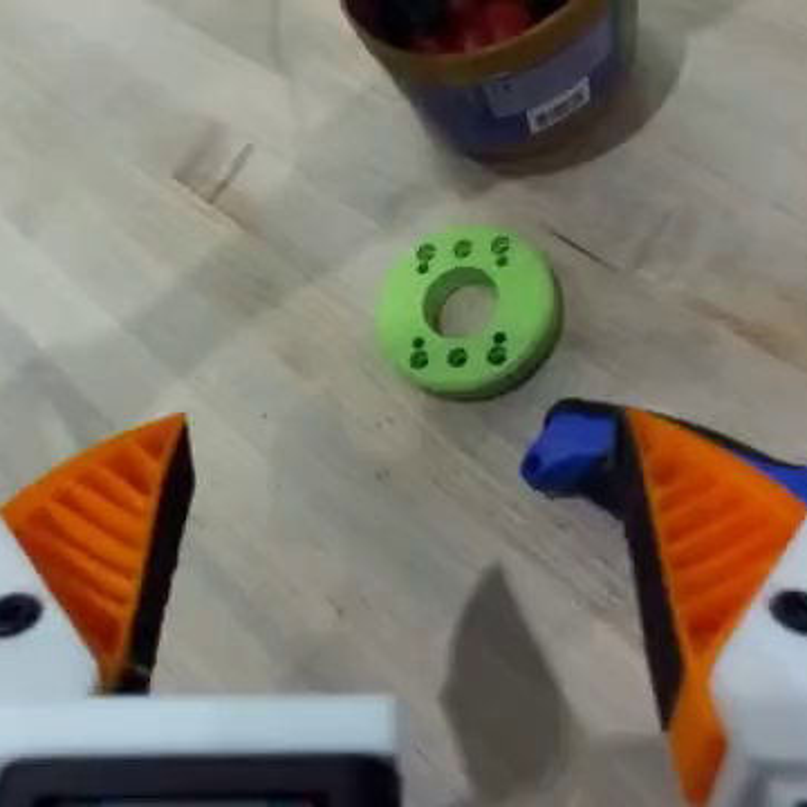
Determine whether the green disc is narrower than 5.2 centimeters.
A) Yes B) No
B) No
